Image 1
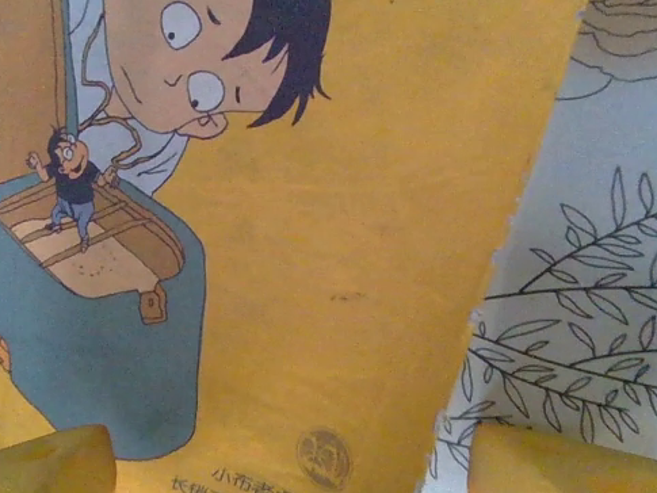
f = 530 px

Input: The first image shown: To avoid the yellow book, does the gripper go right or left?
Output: right
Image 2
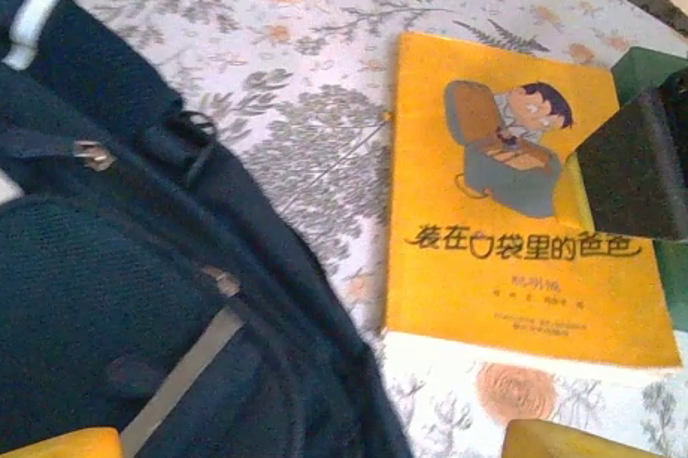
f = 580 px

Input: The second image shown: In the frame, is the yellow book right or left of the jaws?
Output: right
